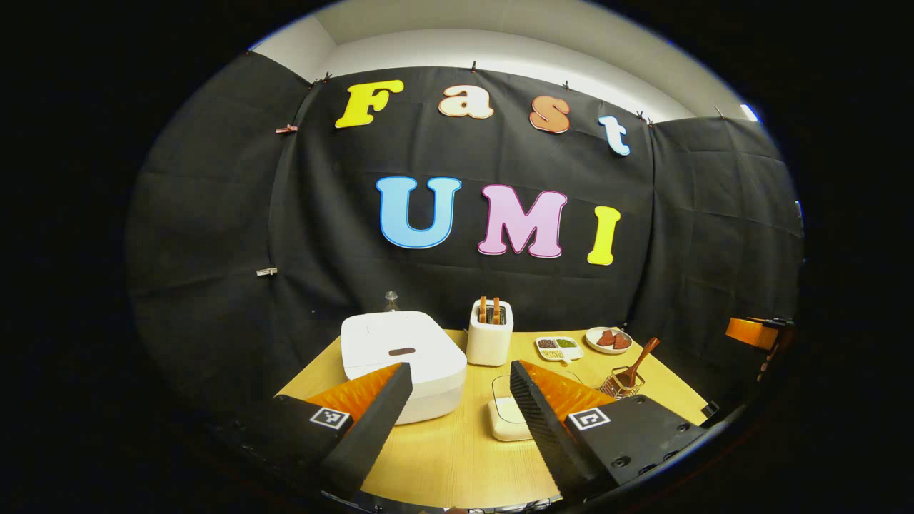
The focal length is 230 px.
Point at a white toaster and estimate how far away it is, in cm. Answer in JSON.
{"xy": [490, 335], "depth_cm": 58.8}
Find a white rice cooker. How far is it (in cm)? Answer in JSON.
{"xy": [400, 357], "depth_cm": 38.0}
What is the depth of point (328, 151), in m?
0.766
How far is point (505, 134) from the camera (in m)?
0.787
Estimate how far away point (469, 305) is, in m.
0.911
